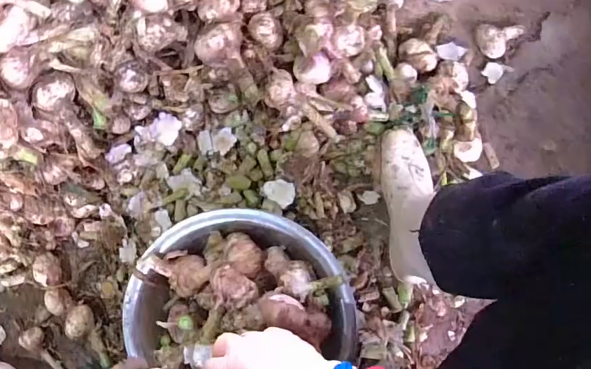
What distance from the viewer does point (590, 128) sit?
2.475 feet

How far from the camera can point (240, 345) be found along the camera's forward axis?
36.6 cm

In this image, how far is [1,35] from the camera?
0.413 m

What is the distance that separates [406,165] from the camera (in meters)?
0.641

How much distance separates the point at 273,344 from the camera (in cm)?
37.3

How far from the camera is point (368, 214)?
696mm
